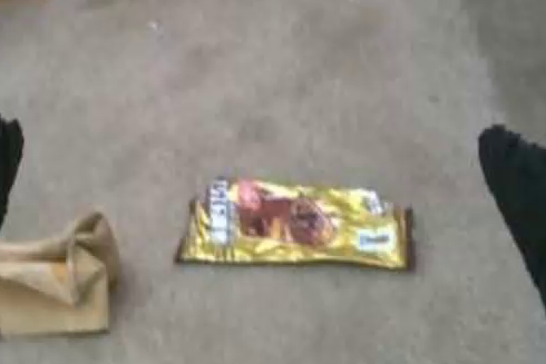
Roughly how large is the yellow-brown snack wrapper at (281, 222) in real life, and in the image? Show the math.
True span ≈ 19.9 cm
Opposite edges: (189, 219), (410, 228)
Apparent span = √((410 − 189)² + (228 − 219)²) = 221 px
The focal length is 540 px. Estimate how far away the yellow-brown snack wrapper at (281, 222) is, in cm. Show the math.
Depth = focal length × true span ÷ apparent span = 540 × 19.9 ÷ 221 = 48.6 cm
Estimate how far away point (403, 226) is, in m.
0.46
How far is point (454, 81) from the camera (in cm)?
56.8
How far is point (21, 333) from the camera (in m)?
0.49
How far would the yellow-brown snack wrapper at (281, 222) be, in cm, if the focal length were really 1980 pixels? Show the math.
Depth = focal length × true span ÷ apparent span = 1980 × 19.9 ÷ 221 = 178.3 cm
